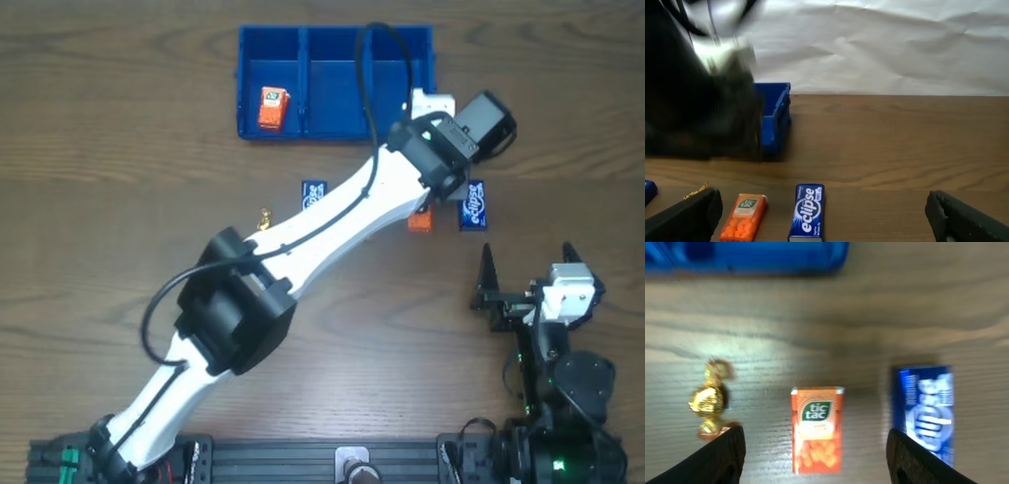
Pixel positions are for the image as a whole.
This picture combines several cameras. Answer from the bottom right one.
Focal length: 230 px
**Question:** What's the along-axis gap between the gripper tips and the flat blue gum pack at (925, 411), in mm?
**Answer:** about 67 millimetres

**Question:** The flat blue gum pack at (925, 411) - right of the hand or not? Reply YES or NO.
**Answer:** YES

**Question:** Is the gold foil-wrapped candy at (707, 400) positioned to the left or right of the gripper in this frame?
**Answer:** left

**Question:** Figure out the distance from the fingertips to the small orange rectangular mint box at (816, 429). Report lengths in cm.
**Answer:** about 7.4 centimetres

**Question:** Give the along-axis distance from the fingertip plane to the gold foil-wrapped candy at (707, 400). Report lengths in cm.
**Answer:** about 6.4 centimetres

